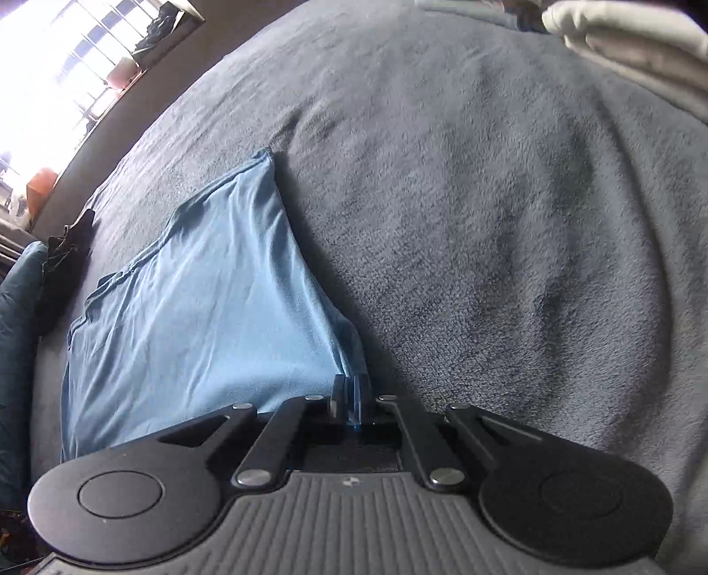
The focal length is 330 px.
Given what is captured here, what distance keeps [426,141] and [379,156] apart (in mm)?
38

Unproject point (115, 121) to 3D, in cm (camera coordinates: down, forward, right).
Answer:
(-86.3, 107.3, -111.6)

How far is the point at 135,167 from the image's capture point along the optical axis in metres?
0.594

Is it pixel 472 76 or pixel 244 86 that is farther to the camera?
pixel 244 86

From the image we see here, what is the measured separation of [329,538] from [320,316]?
13.1cm

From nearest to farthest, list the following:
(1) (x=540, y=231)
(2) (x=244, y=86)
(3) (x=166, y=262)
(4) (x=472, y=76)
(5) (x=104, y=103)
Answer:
(1) (x=540, y=231)
(4) (x=472, y=76)
(3) (x=166, y=262)
(2) (x=244, y=86)
(5) (x=104, y=103)

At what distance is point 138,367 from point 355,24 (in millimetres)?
579

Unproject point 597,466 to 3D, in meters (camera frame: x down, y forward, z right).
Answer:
(0.035, 0.051, 0.053)

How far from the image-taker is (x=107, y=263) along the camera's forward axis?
430 millimetres

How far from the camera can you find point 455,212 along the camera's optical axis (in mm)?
191

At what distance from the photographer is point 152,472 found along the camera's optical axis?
5.2cm

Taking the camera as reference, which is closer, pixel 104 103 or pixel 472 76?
pixel 472 76

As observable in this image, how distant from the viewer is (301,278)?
210mm

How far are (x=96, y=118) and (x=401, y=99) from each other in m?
2.270

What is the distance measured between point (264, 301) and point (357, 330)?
0.246ft

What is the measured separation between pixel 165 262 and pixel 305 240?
18.1 cm

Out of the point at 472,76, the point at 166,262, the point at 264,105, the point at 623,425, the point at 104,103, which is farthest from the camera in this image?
the point at 104,103

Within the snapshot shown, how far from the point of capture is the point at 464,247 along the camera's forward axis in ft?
0.592

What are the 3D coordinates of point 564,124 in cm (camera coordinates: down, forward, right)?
(-13.0, 17.6, 15.3)

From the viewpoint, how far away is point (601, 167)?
6.10 inches

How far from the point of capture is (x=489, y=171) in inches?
7.51

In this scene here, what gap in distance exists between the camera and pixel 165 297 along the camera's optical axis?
0.935 ft

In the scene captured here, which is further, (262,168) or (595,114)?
(262,168)
